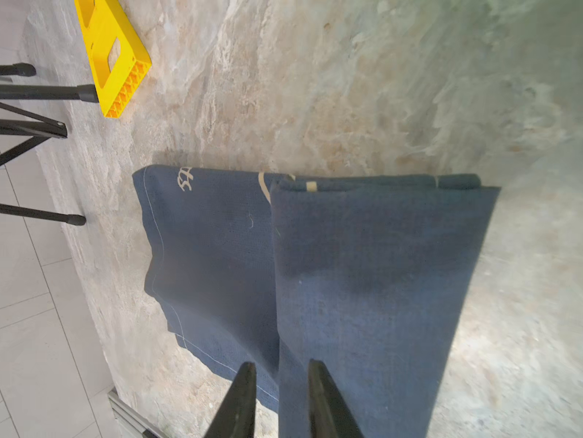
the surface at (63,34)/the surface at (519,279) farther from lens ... the surface at (63,34)
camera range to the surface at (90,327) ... 63.4 centimetres
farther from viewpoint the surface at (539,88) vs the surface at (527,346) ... the surface at (527,346)
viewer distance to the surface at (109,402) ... 65.4 centimetres
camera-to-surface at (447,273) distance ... 12.3 centimetres
